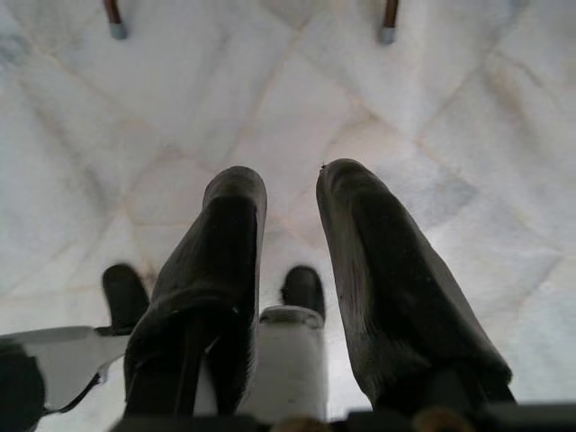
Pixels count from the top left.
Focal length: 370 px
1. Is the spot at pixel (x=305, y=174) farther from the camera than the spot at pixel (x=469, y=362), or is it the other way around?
spot at pixel (x=305, y=174)
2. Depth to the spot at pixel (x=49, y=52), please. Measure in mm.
645
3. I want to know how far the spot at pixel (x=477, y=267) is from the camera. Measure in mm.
601
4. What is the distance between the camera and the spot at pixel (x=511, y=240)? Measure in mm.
597
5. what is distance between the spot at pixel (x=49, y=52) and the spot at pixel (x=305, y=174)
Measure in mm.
508
